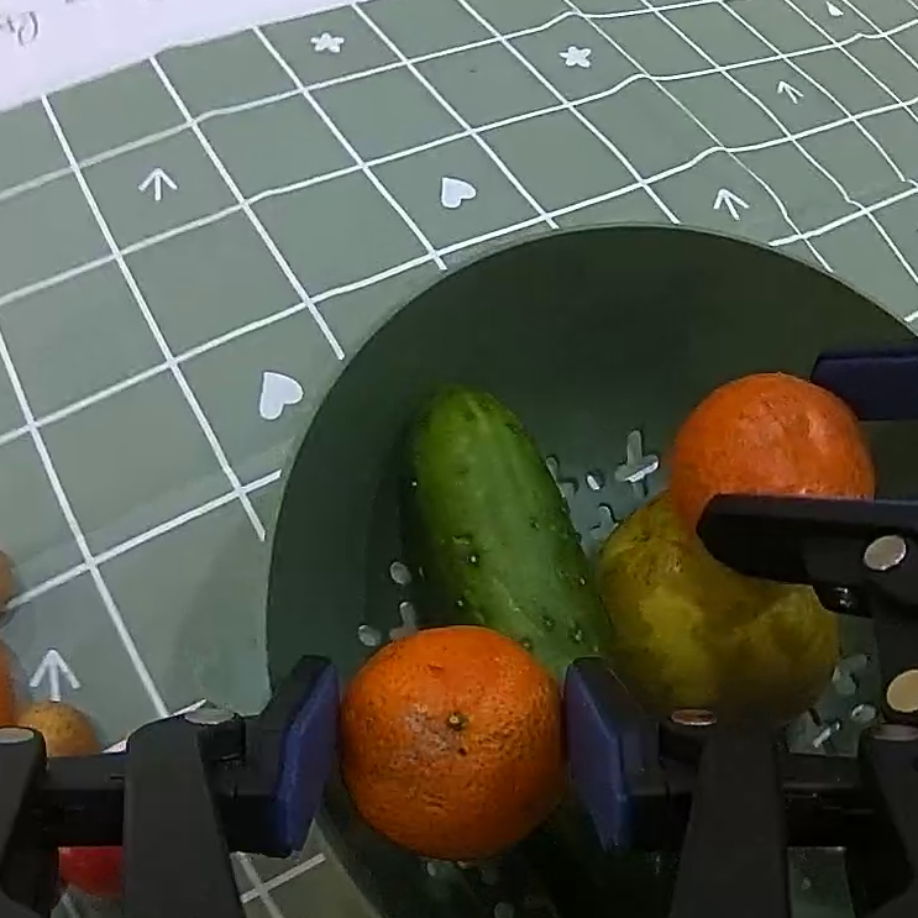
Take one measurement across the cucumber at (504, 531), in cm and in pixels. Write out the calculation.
Real span ≈ 4.1 cm
Opposite edges: (407, 563), (568, 511)
Span in pixels = √((568 − 407)² + (563 − 511)²) = 169 px
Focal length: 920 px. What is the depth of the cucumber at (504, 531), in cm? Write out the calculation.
Depth = focal length × real span / span in pixels = 920 × 4.1 / 169 = 22.3 cm
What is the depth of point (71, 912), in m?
0.199
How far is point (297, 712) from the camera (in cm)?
12.0
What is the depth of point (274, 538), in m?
0.170
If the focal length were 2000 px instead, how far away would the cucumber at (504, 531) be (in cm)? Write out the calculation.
Depth = focal length × real span / span in pixels = 2000 × 4.1 / 169 = 48.5 cm
